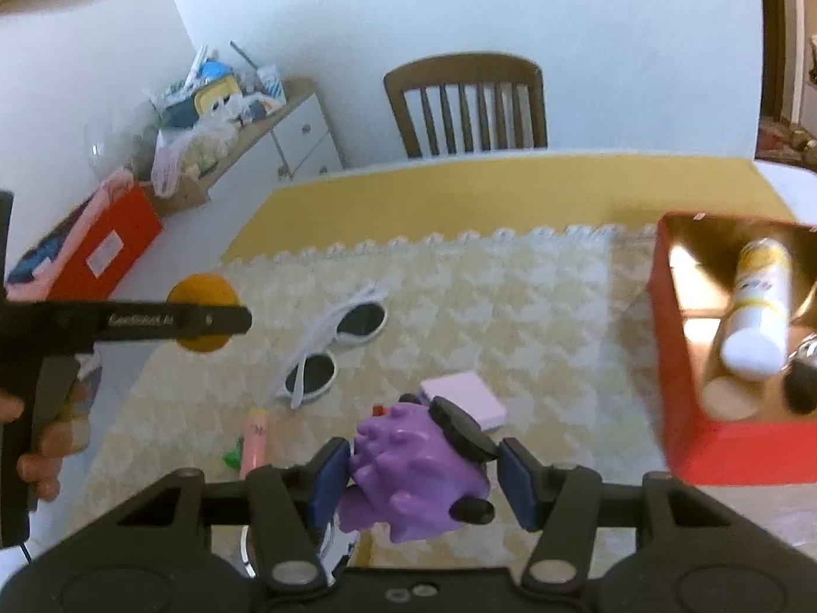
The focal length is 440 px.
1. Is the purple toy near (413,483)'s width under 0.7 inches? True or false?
False.
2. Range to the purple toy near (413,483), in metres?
0.128
